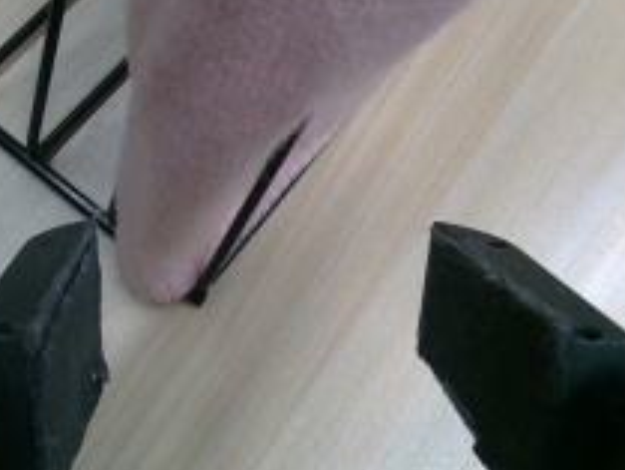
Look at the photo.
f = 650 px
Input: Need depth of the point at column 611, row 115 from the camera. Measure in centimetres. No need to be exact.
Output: 23 cm or so.
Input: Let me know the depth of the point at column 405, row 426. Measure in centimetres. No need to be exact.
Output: Around 19 cm.
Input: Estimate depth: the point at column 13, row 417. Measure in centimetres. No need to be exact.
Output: It's roughly 7 cm from the lens.
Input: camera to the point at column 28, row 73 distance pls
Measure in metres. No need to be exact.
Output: Estimated at 0.19 m.
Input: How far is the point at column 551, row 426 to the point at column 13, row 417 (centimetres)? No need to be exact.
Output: Just about 6 cm.
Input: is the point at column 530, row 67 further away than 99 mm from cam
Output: Yes.
